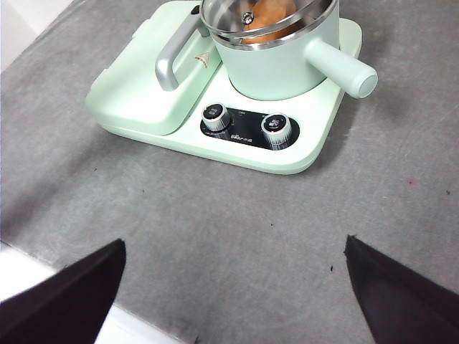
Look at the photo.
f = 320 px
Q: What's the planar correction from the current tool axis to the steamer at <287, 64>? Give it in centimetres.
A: You'd move 5.9 cm right and 5.1 cm up.
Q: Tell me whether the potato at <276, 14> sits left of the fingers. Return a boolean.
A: false
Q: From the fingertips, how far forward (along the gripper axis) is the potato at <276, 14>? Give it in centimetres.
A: 31.8 cm along the approach axis.
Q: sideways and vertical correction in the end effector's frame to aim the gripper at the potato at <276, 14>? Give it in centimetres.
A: Shift 4.8 cm right and 10.5 cm up.
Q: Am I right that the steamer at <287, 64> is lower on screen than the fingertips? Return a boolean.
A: False.
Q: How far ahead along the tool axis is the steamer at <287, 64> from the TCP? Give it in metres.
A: The steamer at <287, 64>: 0.285 m.
